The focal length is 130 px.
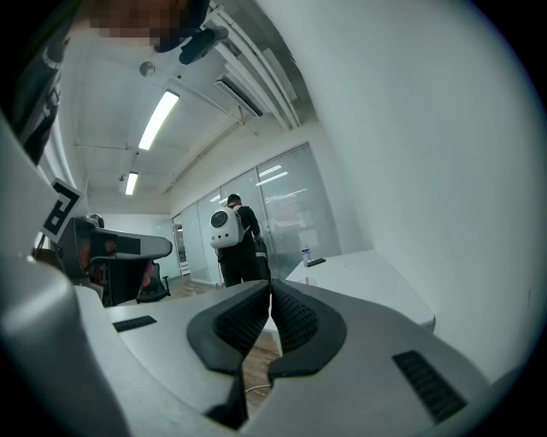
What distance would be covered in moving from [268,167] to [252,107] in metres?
1.024

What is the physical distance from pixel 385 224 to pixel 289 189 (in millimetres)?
1624

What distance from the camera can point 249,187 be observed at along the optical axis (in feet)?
8.035

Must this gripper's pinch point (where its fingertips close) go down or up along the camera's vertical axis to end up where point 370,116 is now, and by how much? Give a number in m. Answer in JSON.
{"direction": "up", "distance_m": 0.431}

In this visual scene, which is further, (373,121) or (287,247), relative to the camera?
(287,247)

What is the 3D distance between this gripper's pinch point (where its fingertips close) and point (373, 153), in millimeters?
673

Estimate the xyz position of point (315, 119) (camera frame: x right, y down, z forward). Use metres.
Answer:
(0.724, -1.632, 1.813)

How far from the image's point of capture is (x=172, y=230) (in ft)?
13.855

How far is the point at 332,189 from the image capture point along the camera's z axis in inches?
67.76

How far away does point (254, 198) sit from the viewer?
240.0 cm

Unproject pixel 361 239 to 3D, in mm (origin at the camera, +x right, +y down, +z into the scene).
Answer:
(1192, 305, 1512)

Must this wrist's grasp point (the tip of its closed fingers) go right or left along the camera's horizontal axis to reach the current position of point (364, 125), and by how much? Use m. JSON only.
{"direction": "right", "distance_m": 0.413}

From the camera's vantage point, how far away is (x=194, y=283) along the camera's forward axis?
124.96 inches

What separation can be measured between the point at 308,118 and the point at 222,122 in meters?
1.656

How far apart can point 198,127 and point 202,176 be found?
1.317 metres

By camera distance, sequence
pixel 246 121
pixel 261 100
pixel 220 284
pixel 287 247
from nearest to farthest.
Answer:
1. pixel 261 100
2. pixel 287 247
3. pixel 246 121
4. pixel 220 284

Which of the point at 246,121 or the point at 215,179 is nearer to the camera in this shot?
the point at 246,121

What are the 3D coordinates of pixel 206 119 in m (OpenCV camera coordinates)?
(-1.340, -1.961, 2.077)

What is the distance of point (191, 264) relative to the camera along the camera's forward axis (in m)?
3.498

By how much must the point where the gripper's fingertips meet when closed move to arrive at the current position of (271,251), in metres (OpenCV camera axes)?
(-0.018, 0.561, 2.123)

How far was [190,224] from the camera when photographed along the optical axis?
3.477 m

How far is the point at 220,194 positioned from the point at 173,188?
302.3 cm

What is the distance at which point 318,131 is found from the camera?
1.801 meters

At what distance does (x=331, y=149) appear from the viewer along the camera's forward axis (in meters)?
1.716

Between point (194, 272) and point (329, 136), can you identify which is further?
point (194, 272)

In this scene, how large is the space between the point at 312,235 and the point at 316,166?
106.8cm

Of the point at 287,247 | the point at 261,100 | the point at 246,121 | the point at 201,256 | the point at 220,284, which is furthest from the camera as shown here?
the point at 201,256
